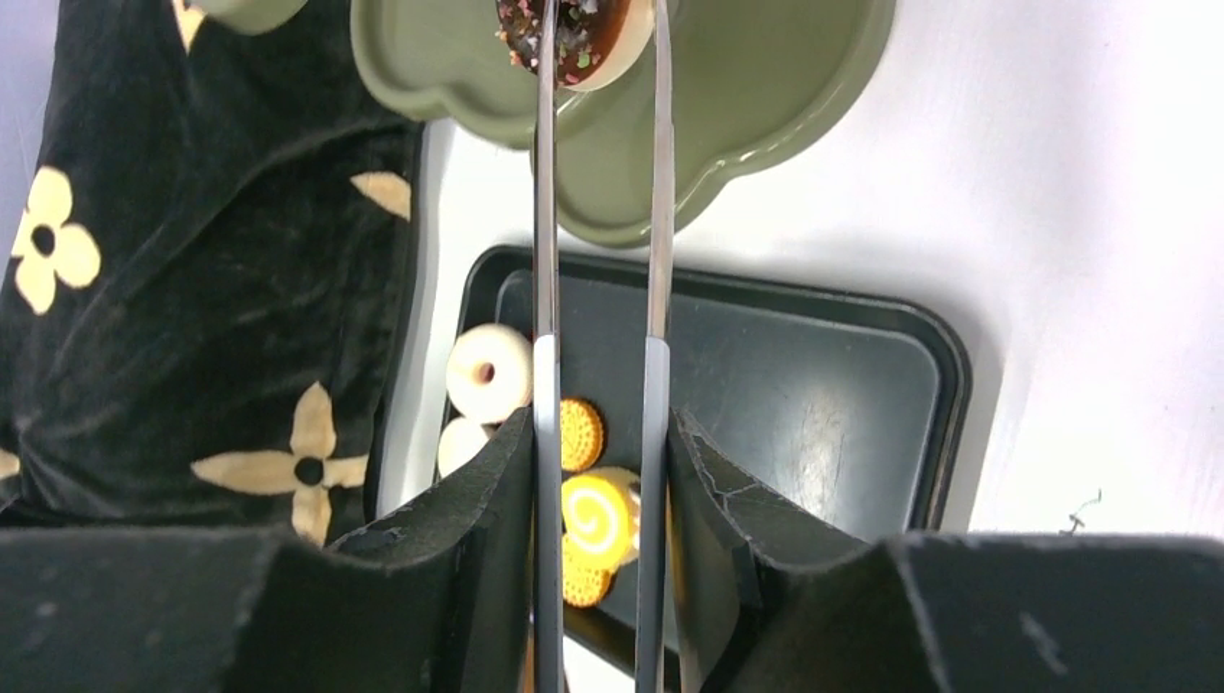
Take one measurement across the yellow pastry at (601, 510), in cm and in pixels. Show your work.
Actual size ≈ 5.9 cm
Edges: (601, 468), (601, 568)
Size in pixels = 568 − 468 = 100 px
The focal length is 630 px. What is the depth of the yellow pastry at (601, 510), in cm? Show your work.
Depth = focal length × actual size ÷ size in pixels = 630 × 5.9 ÷ 100 = 37.2 cm
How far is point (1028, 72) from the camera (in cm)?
28.0
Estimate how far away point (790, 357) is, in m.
0.341
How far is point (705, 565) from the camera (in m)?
0.092
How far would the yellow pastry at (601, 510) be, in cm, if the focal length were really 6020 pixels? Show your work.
Depth = focal length × actual size ÷ size in pixels = 6020 × 5.9 ÷ 100 = 355.2 cm
